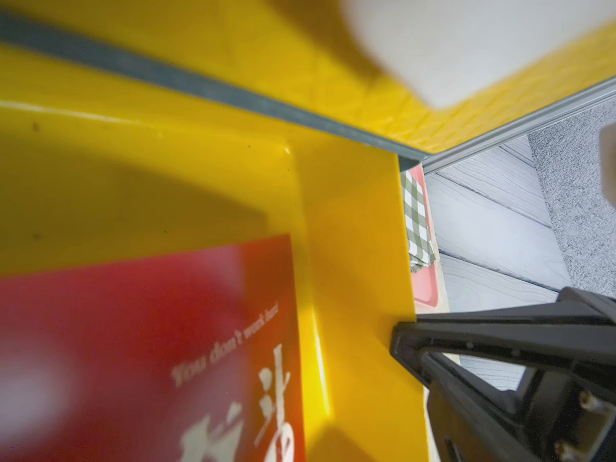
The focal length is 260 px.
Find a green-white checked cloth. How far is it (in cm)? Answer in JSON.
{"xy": [415, 209], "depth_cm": 47.5}
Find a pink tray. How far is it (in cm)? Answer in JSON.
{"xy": [425, 278], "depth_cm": 48.3}
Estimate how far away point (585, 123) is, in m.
0.512
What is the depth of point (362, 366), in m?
0.132
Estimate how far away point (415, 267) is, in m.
0.444
